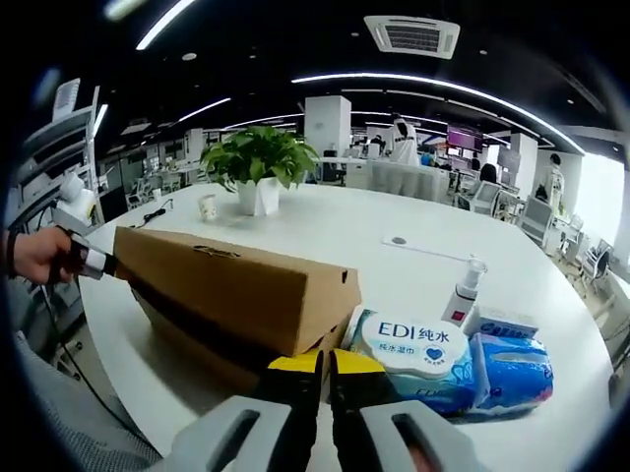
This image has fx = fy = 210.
deeper object, the spot at (337,258) vs the spot at (232,270): spot at (337,258)
estimated 3D distance, the spot at (443,383) to the spot at (447,317) (cm): 11.2
distance from camera to the spot at (233,300) (cm): 10.3
